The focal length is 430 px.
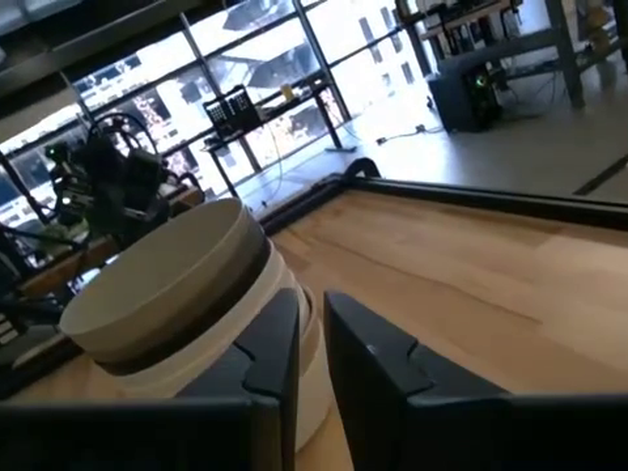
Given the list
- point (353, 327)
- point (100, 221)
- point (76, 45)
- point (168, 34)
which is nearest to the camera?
point (353, 327)

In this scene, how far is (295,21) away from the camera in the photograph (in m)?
4.275

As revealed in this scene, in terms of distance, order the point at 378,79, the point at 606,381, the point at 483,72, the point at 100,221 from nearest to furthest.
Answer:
the point at 606,381 → the point at 100,221 → the point at 483,72 → the point at 378,79

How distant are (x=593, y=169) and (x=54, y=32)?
13.660 feet

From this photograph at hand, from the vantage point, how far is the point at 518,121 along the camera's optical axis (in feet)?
10.274

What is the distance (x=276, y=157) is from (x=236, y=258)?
4.021 m

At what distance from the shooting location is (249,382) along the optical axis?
61 mm

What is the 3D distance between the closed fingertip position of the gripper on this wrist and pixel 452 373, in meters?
0.046

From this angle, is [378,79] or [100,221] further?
[378,79]

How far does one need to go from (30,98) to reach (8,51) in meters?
0.410

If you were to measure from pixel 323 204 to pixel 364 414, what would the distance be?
0.737 m

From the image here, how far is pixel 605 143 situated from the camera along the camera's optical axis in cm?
231.8

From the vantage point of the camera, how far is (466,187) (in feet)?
1.926

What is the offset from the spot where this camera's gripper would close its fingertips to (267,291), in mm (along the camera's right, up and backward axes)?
(-32, -17, -160)

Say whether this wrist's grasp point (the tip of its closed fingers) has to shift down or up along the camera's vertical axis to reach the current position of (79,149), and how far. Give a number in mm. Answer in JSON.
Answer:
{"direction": "up", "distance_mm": 135}

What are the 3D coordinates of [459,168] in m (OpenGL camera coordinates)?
(0.938, 0.437, -2.836)

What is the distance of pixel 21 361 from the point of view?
0.733 meters

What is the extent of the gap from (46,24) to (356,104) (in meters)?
2.967

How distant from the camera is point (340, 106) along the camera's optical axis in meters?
4.407

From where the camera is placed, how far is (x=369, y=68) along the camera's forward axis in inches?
174.78

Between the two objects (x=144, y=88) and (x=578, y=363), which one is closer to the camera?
(x=578, y=363)

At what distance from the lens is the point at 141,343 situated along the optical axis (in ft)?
0.769

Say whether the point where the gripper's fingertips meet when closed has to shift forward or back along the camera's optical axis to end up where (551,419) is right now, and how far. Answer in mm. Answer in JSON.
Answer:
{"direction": "back", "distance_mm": 72}

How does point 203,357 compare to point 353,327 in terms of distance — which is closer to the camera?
point 353,327

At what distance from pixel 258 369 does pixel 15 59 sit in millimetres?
4531

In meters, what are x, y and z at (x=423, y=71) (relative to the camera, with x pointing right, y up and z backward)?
(0.988, 1.500, -3.960)

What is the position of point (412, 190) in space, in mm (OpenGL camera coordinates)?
(149, 69, -664)
